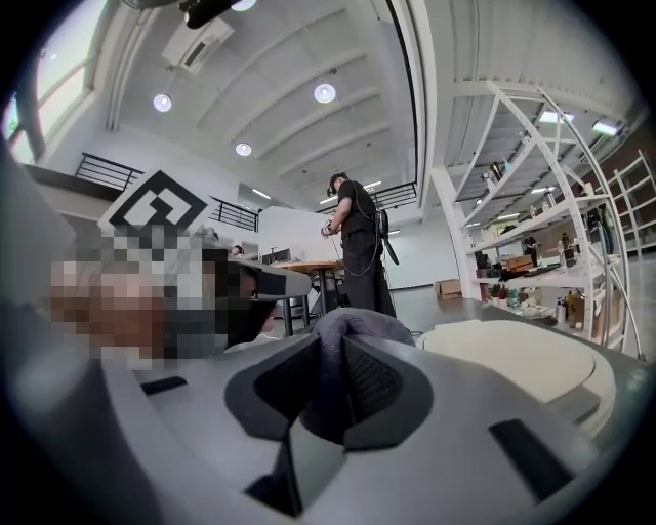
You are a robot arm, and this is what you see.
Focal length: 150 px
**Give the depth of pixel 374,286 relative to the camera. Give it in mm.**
1329 mm

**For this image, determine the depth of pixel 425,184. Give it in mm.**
3004 mm

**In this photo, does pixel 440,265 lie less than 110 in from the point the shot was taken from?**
No

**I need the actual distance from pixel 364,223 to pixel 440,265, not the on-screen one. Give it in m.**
5.133 m

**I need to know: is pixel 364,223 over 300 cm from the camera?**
No

